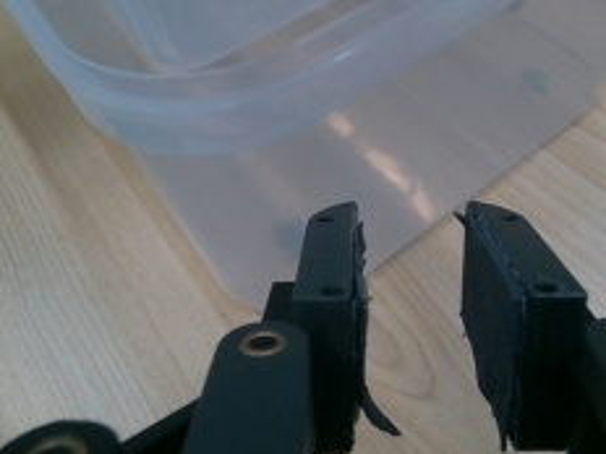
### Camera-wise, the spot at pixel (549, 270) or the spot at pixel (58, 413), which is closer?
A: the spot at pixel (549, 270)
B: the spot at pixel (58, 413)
A

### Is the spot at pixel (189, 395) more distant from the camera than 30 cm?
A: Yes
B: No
B

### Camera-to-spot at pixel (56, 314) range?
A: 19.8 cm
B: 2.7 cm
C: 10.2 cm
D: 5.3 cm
A

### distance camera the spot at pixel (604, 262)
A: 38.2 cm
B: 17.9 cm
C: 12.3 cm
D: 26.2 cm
B

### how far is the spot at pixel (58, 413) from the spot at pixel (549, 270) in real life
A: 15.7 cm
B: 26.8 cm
A

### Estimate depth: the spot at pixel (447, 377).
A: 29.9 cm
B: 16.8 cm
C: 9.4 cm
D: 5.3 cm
B

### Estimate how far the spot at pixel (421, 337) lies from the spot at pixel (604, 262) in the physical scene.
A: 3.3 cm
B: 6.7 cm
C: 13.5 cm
B

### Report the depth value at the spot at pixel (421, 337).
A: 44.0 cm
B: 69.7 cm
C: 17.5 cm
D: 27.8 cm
C

